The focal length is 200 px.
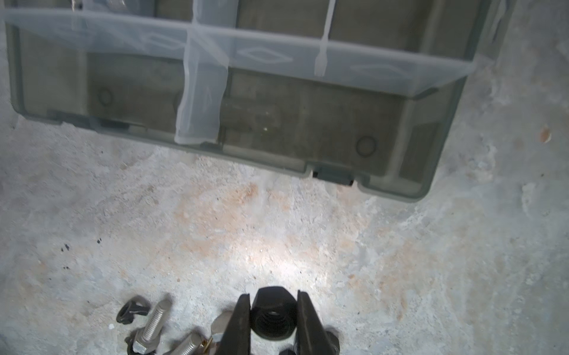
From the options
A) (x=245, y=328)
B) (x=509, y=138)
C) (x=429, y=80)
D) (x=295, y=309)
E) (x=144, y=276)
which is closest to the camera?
(x=245, y=328)

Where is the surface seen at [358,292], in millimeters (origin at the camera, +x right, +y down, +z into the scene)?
(76, 87, 183)

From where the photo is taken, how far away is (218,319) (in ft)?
0.672

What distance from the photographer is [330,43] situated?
10.1cm

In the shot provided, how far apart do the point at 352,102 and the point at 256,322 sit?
0.500 ft

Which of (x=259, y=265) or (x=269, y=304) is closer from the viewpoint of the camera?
(x=269, y=304)

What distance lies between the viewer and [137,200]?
8.10 inches

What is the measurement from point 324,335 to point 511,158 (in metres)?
0.189

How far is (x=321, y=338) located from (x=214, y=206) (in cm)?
15.0

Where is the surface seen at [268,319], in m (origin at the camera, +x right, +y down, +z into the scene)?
(-0.003, 0.056, 0.092)

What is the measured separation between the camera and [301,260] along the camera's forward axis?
0.187m

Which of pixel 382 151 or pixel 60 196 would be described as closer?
pixel 382 151

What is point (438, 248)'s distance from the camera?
0.165 meters

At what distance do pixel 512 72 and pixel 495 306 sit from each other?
0.170m

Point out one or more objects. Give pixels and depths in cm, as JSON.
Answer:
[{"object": "pale dividers", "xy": [338, 52], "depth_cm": 10.4}]

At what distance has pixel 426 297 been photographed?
17.3cm

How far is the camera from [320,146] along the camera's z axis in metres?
0.164

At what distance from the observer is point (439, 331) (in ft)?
0.579
